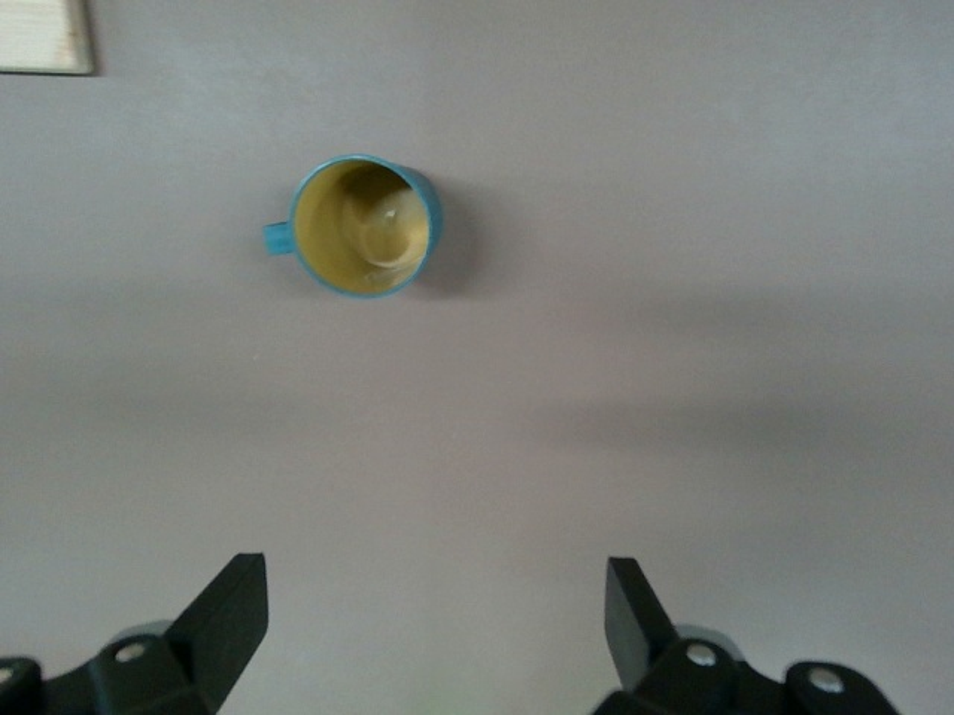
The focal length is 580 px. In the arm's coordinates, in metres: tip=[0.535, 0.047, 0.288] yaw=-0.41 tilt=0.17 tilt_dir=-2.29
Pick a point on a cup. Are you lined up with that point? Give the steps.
Cup: pixel (362, 227)
Where the gripper would land: (482, 333)
Error right in the picture ≈ -0.086 m
Error up in the picture ≈ 0.080 m
Picture right, in the arm's axes = (cos(yaw), sin(yaw)) = (cos(-0.41), sin(-0.41)) = (0.917, -0.399)
Picture up, in the arm's axes = (-sin(yaw), cos(yaw)) = (0.399, 0.917)
Move = error right · picture right + error up · picture up = -0.086 · (0.917, -0.399) + 0.080 · (0.399, 0.917) = (-0.047, 0.108) m
Goal = tip + move = (0.535, 0.047) + (-0.047, 0.108) = (0.488, 0.155) m
Distance to move = √((-0.047)² + 0.108²) = 0.118 m
Lined up (within 0.02 m)? 0.118 ≥ 0.02, so no
